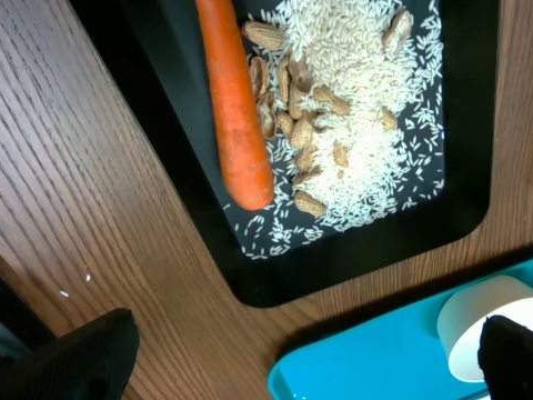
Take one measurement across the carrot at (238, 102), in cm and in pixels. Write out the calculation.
True size: about 2.2 cm
Edge pixels: (213, 108), (253, 100)
Size in the image = sqrt((253 - 213)^2 + (108 - 100)^2) = 41 px
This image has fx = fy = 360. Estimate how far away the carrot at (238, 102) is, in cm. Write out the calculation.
Depth = focal length * true size / size in the image = 360 * 2.2 / 41 = 19.3 cm
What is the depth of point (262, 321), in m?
0.322
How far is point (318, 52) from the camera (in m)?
0.198
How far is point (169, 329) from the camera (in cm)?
30.1
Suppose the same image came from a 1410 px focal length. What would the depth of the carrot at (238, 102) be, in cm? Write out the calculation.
Depth = focal length * true size / size in the image = 1410 * 2.2 / 41 = 75.7 cm
